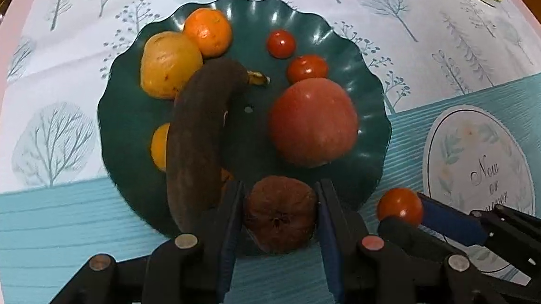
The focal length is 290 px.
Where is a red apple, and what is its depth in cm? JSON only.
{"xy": [313, 117], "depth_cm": 17.8}
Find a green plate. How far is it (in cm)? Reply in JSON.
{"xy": [131, 116], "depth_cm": 21.4}
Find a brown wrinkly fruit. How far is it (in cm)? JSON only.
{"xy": [280, 204], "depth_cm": 10.4}
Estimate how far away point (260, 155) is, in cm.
22.6
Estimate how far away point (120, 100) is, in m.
0.213
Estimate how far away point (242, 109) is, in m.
0.243
